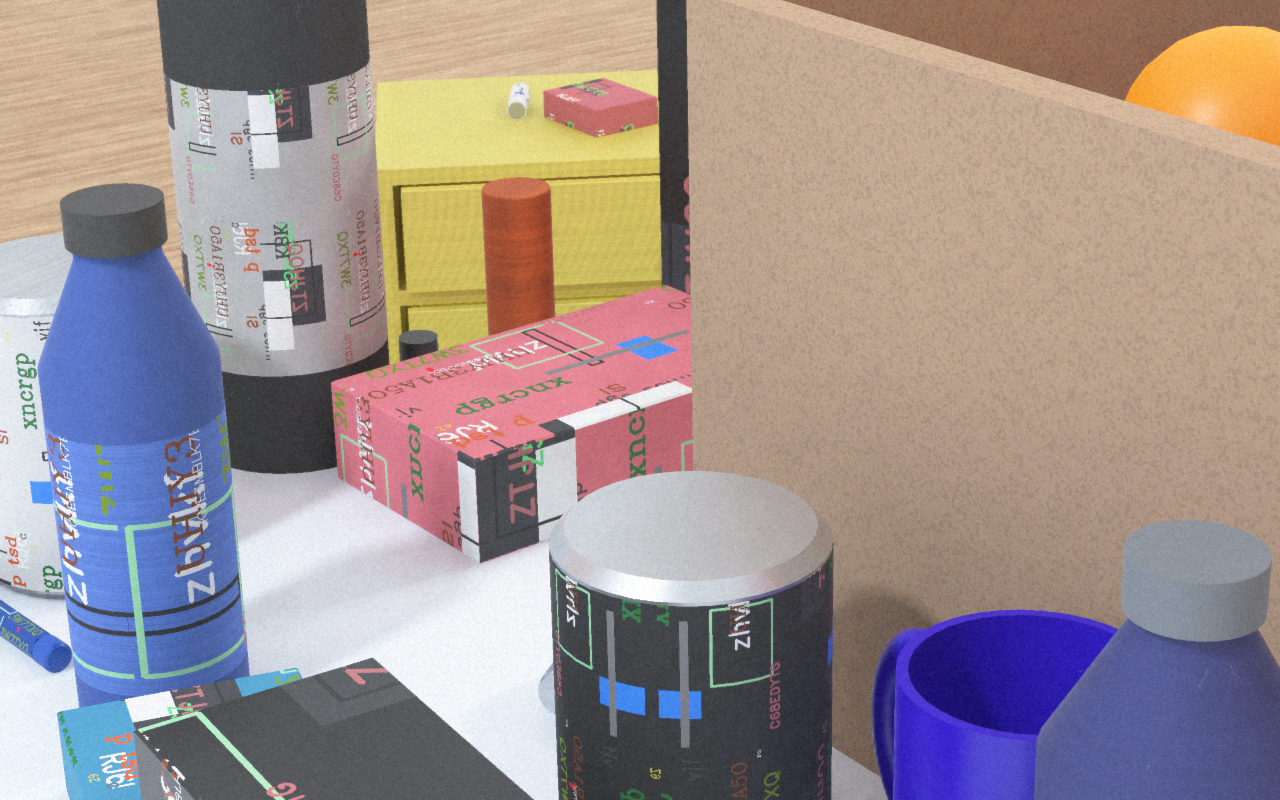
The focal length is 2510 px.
Say which is nearer to the lens: the bottle @ (139,460) or the spot at (381,295). I'd say the bottle @ (139,460).
Depth reading at the spot at (392,348), in centimeters? 227.6 cm, roughly.
camera to the cylinder @ (518,252) distance pls
Measure in centimeters. It's about 101.8 cm away.
Which is nearer to the camera, would you say: the spot at (245,504) or the spot at (1197,463)? The spot at (1197,463), I think.
In this photo, does the box @ (522,421) lie less than 59 cm from the point the shot was taken from? Reply YES or NO. NO
Of the spot at (85,151) and the spot at (1000,503), which one is farther from the camera? The farther one is the spot at (85,151).
The spot at (85,151) and the box @ (522,421): distance, in centimeters? Approximately 353.1 cm.
